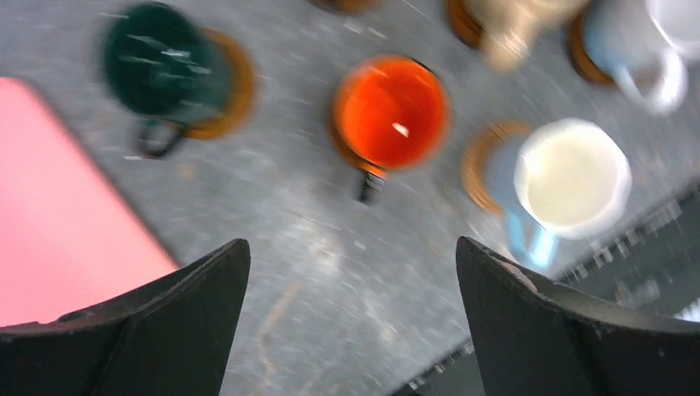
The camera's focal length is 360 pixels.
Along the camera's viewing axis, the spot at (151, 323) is 7.7 cm out.
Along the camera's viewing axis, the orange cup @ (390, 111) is 31.4 cm out.
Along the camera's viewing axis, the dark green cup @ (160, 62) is 29.6 cm out.
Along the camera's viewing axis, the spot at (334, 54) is 36.6 cm out.
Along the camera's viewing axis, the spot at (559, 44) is 37.2 cm out.
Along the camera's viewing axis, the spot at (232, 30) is 36.0 cm out.
